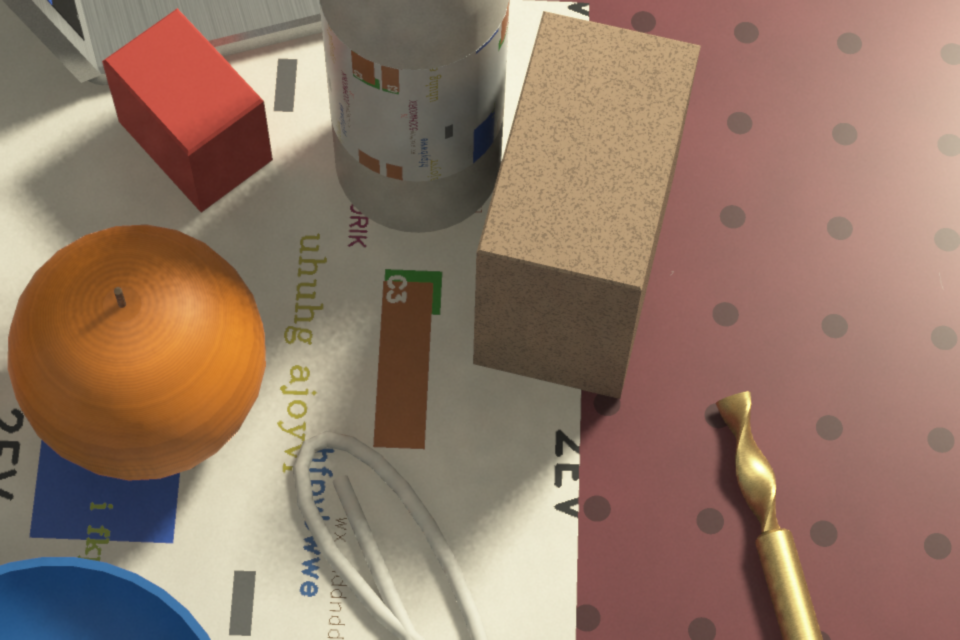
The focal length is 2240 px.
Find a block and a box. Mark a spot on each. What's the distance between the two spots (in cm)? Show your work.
Block: pixel (189, 109), depth ≈ 76.2 cm
Box: pixel (580, 203), depth ≈ 69.8 cm
Gap in the image plane ≈ 13.5 cm
Depth gap = 76.2 − 69.8 = 6.4 cm
Total distance = √(gap in the image plane² + depth gap²) = √(13.5² + 6.4²) = 14.9 cm
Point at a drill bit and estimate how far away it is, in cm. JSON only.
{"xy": [771, 537], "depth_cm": 73.9}
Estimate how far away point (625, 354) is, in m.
0.734
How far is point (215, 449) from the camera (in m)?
0.725
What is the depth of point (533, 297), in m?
0.711
